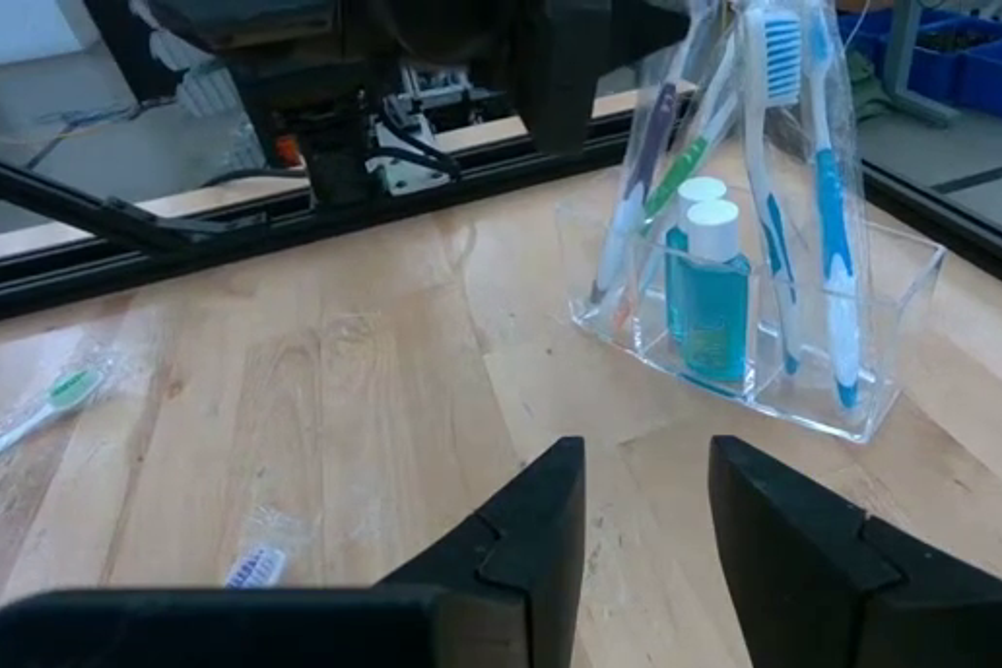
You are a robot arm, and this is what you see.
- Which side of centre would the holder @ <797, 399> appear on in a copy of this photo wrongly mirrored left-to-right once, left or right?
- Left.
- Pulling the holder @ <797, 399> to centre it in the picture: is the trailing edge its right or left side?
- Right.
